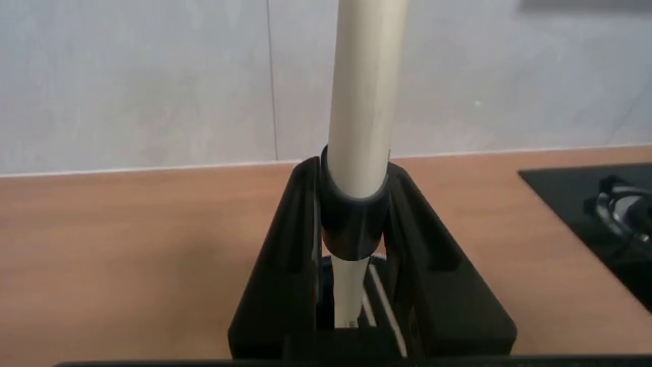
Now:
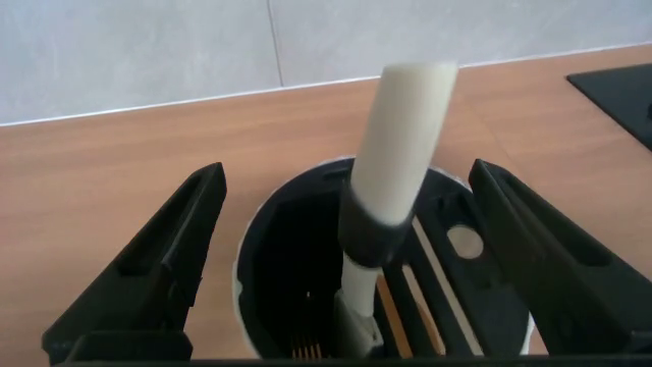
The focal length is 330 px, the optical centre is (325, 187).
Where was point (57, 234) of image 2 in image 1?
[57, 288]
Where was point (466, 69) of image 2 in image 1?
[435, 158]
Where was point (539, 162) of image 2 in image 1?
[494, 247]
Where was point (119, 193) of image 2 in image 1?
[120, 251]
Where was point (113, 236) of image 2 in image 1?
[112, 293]
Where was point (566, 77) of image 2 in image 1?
[518, 172]
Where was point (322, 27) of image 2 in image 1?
[316, 116]
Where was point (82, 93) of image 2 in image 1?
[93, 152]
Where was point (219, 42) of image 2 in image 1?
[226, 121]
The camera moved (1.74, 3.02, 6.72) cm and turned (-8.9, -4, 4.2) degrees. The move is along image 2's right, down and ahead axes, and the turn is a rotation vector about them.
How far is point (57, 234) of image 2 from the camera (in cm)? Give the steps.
Match in image 1: (57, 288)
Lens distortion: too large to triangulate
Depth by eye ≈ 40.1 cm
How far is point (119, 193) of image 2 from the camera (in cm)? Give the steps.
Match in image 1: (120, 251)
Lens distortion: small
Without the rotation = (120, 251) rotated by (8.9, 4, -4.2) degrees = (157, 211)
Shift in x = 157 − 119 = 38 px
Pixels from centre = 157 − 325 = -168 px
Depth = (focal length × move right − pixels from centre × move ahead) / shift = (330 × 1.74 − (-168) × 6.72) / 38 = (574.2 − (-1128.96)) / 38 = 1703.16 / 38 = 44.8 cm
